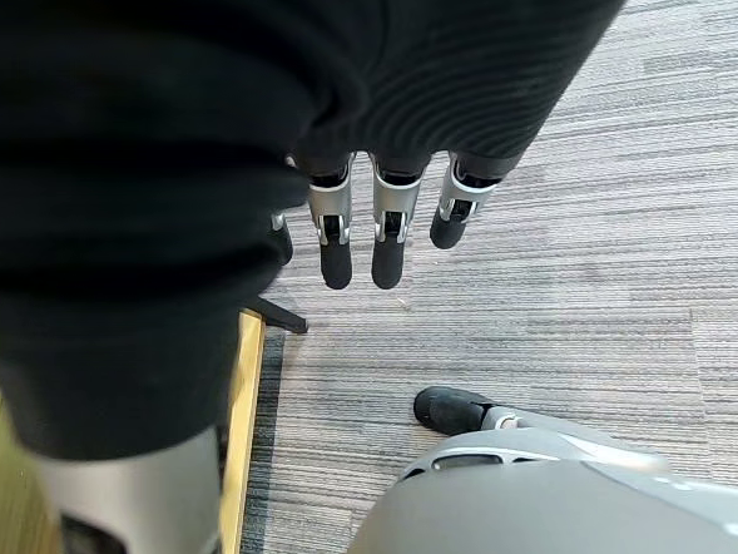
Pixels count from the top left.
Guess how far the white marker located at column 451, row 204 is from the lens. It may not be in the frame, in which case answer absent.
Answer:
absent
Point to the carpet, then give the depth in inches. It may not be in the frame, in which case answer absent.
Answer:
column 578, row 292, 20.7 in
